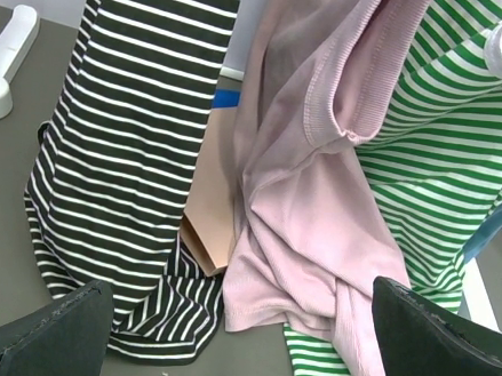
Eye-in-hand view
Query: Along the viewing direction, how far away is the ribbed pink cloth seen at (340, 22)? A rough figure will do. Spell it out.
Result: Two hundred eighty millimetres.
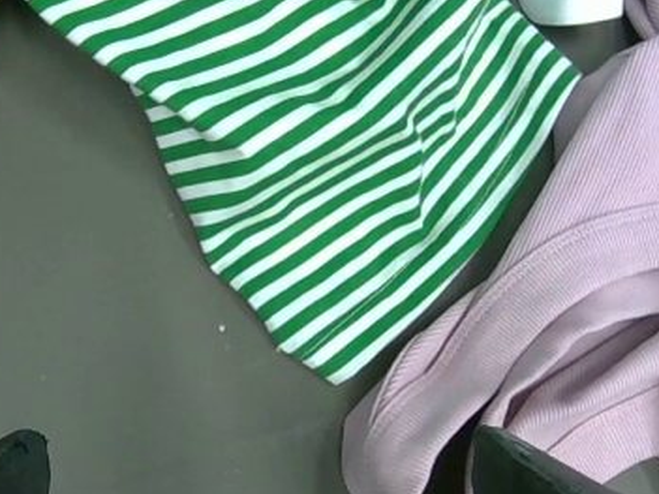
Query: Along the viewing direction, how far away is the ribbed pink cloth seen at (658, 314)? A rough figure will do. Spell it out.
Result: Two hundred sixty-nine millimetres.
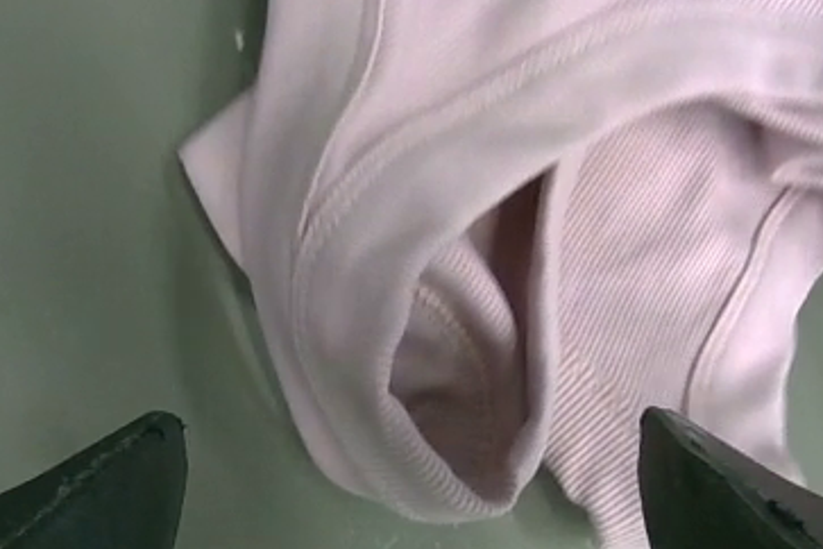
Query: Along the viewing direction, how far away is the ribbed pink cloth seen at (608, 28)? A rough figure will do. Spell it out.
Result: One hundred ninety-nine millimetres.
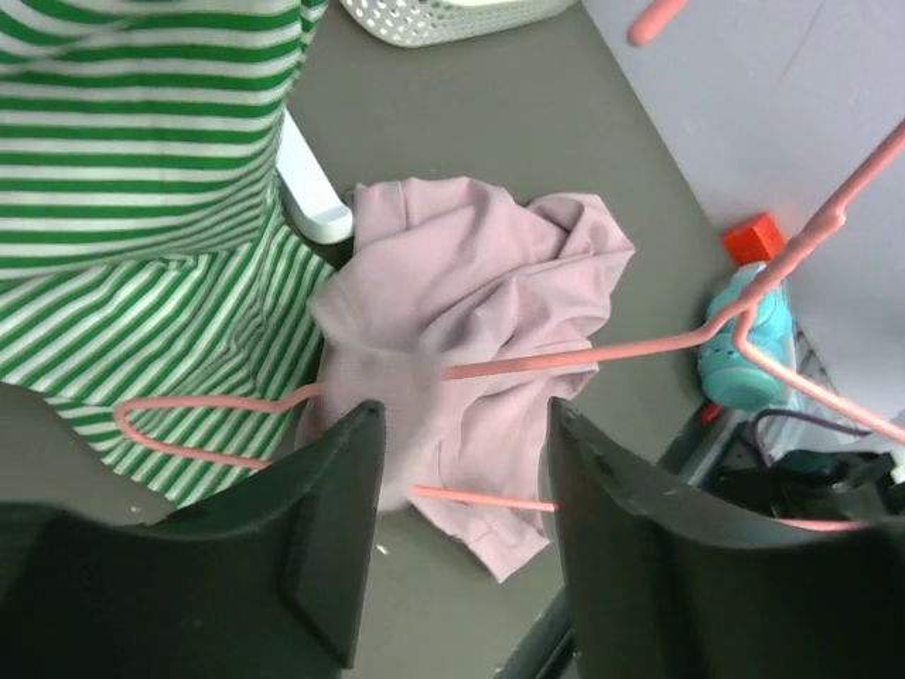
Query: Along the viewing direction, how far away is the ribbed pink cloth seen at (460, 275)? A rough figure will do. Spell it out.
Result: Four hundred millimetres.
